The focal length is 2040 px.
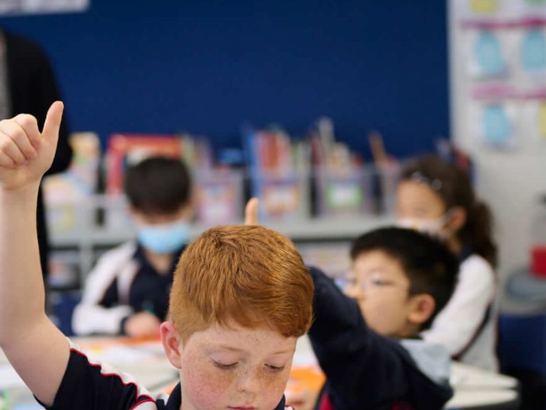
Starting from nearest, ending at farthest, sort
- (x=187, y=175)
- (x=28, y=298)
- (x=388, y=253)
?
(x=28, y=298) < (x=388, y=253) < (x=187, y=175)

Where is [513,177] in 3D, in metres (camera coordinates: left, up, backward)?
(-1.17, 0.14, -9.92)

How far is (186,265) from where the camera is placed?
2.24 meters

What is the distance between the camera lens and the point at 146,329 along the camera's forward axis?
535cm

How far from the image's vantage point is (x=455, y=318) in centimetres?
509

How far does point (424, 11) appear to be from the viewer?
32.2 feet

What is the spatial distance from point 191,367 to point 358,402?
1199 mm

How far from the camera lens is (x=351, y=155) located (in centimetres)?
980

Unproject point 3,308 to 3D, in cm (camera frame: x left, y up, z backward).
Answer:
(27, -10, -206)

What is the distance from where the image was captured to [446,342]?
4.94m

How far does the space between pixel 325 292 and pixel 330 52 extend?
7072 millimetres

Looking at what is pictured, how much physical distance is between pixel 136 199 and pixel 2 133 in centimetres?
418

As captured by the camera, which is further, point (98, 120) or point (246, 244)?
point (98, 120)

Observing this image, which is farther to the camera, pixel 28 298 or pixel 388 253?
pixel 388 253

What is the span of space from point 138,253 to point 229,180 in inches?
122

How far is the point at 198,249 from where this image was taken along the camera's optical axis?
224cm

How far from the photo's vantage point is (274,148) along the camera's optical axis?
9.31 m

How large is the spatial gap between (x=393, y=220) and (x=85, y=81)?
1718 mm

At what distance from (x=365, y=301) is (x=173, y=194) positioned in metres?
2.04

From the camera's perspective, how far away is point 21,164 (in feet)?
6.49

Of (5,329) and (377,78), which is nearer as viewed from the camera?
(5,329)

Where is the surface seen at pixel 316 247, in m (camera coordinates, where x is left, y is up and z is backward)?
(-0.19, -0.19, -8.98)

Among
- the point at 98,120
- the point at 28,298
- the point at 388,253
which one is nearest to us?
the point at 28,298
